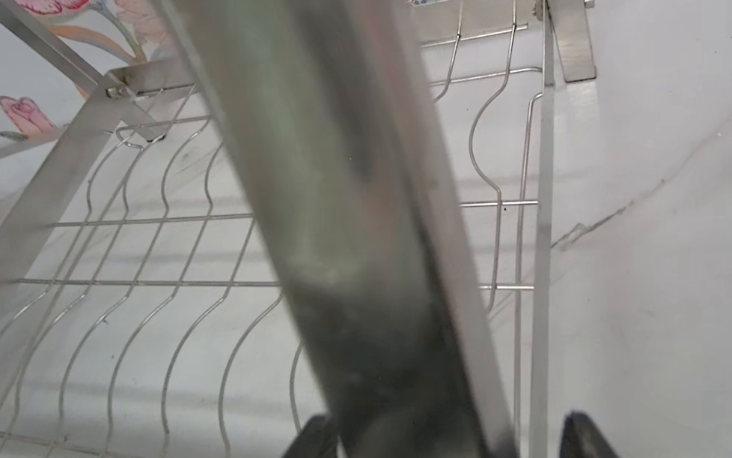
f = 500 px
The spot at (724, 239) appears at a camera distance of 8.6 inches.
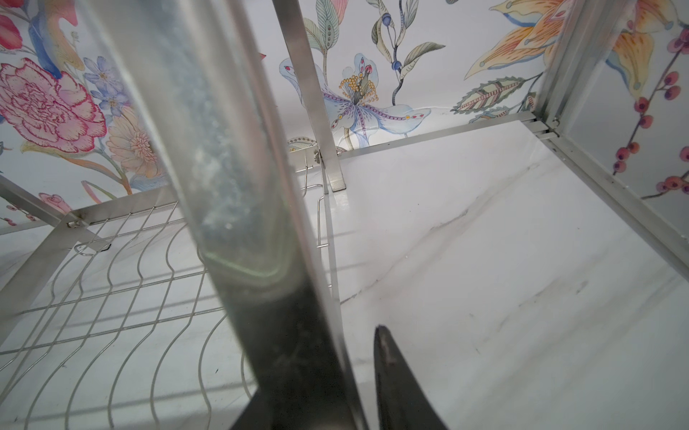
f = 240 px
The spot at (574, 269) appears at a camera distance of 8.3 inches.
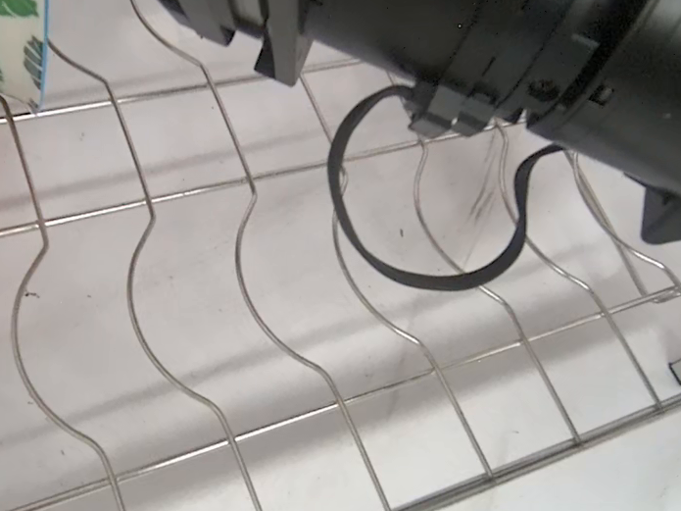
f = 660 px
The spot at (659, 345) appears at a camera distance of 13.1 inches.
